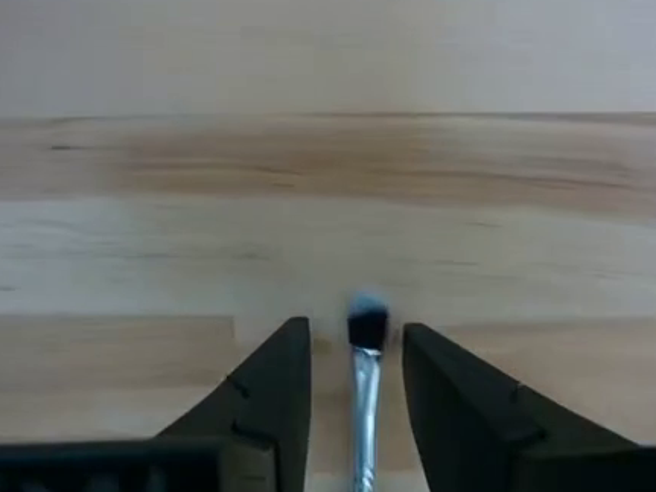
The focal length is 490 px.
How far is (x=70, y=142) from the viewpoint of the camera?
0.357 feet

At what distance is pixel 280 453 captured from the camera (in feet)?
0.216

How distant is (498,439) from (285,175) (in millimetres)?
70

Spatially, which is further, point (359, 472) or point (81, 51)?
point (359, 472)

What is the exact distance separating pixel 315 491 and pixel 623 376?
8.6 cm

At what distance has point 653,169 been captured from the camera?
4.23 inches

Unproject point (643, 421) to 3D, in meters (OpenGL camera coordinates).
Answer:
(0.082, -0.046, -0.128)

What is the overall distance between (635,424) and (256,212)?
0.367 ft

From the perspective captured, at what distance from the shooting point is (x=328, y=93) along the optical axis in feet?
0.342

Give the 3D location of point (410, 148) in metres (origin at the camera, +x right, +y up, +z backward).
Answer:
(0.018, 0.021, -0.107)

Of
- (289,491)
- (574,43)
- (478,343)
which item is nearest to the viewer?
(289,491)

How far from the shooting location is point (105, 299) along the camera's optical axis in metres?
0.121

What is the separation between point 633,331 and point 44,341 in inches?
5.82

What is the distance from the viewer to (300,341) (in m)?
0.093

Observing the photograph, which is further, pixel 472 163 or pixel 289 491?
pixel 472 163

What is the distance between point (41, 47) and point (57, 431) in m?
0.100

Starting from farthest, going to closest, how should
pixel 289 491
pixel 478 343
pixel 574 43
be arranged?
1. pixel 478 343
2. pixel 574 43
3. pixel 289 491

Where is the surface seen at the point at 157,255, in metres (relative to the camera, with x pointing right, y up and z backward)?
(-0.041, -0.002, -0.117)

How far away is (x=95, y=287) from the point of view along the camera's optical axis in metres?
0.120

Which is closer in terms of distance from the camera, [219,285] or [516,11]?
[516,11]

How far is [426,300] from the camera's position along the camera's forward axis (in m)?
0.119

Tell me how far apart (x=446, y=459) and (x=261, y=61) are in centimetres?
8.3

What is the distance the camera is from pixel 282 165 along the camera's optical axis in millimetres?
109
